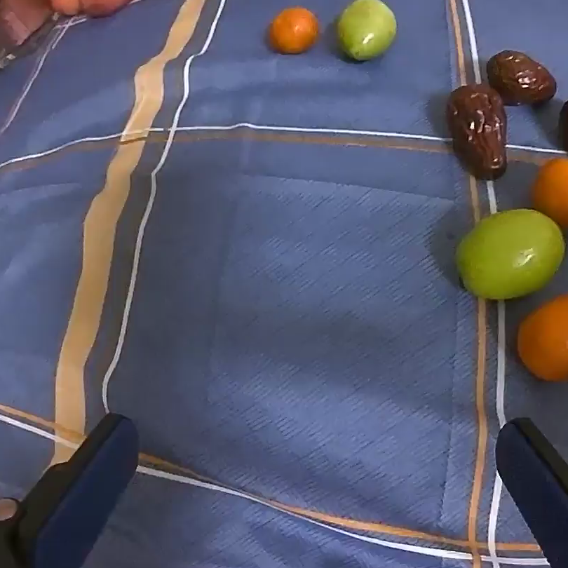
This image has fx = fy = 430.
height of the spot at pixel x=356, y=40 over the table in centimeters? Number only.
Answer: 2.0
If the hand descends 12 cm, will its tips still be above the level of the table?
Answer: no
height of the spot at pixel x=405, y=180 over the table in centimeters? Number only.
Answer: 0.0
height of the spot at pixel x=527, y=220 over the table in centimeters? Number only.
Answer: 3.0
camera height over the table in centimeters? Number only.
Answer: 19.2
